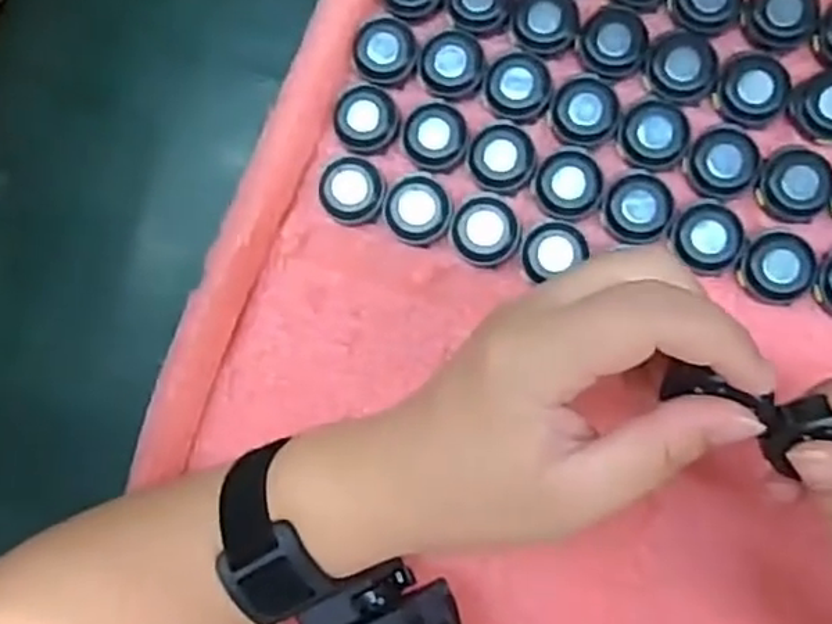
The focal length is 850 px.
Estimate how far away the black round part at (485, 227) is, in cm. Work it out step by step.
Endpoints: (485, 196), (485, 267)
Actual size ≈ 3.0 cm
Apparent size = 267 − 196 = 71 px
Depth = focal length × actual size / apparent size = 850 × 3.0 / 71 = 35.9 cm
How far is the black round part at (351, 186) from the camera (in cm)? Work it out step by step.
Endpoints: (350, 156), (350, 225)
Actual size ≈ 3.0 cm
Apparent size = 225 − 156 = 69 px
Depth = focal length × actual size / apparent size = 850 × 3.0 / 69 = 37.0 cm
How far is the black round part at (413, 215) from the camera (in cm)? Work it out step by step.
Endpoints: (417, 175), (417, 245)
Actual size ≈ 3.0 cm
Apparent size = 245 − 175 = 70 px
Depth = focal length × actual size / apparent size = 850 × 3.0 / 70 = 36.4 cm
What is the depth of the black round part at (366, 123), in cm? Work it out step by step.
Endpoints: (366, 84), (366, 154)
Actual size ≈ 3.1 cm
Apparent size = 154 − 84 = 70 px
Depth = focal length × actual size / apparent size = 850 × 3.1 / 70 = 37.6 cm
